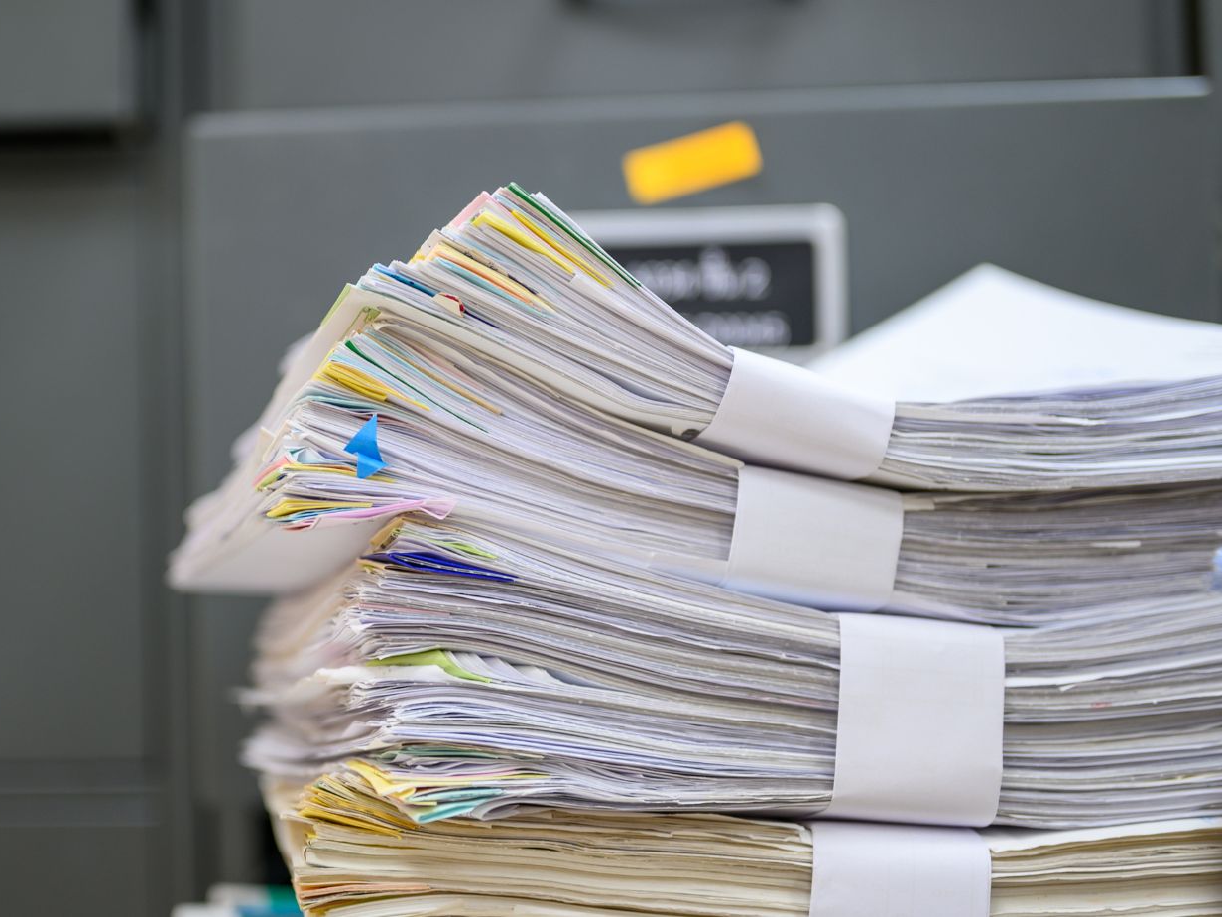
The z-distance from the camera to the yellow tape marker at <691, 163> is 68.9 centimeters.
From one end to the other, the yellow tape marker at <691, 163> is roughly 5.8 centimeters.
Measured from the camera, the paper wrapper strap at <797, 421> is 45.7 centimeters away.
The real-world distance between the paper wrapper strap at <797, 421> and the bundle of documents at <661, 495> is approximately 4.3 centimeters.
